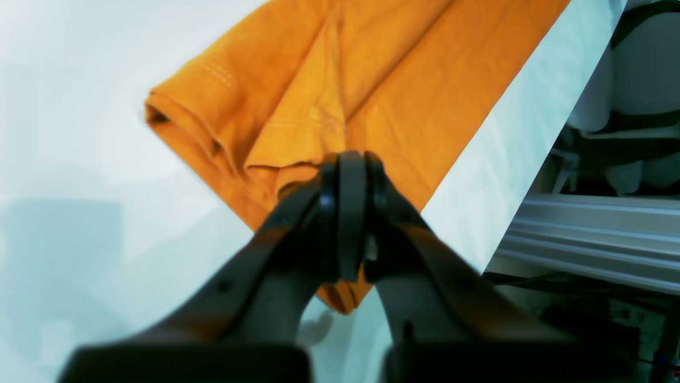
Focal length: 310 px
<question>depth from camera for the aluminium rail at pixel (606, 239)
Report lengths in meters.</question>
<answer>0.264 meters.</answer>
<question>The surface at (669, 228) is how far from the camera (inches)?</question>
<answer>9.5 inches.</answer>
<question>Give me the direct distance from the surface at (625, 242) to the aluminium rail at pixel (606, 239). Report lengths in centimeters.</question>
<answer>1.3 centimeters.</answer>
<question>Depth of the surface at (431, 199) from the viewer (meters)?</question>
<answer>0.237 meters.</answer>
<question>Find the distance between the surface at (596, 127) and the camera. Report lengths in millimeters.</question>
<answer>1112 millimeters.</answer>
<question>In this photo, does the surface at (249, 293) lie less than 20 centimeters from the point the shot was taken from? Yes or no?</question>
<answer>Yes.</answer>
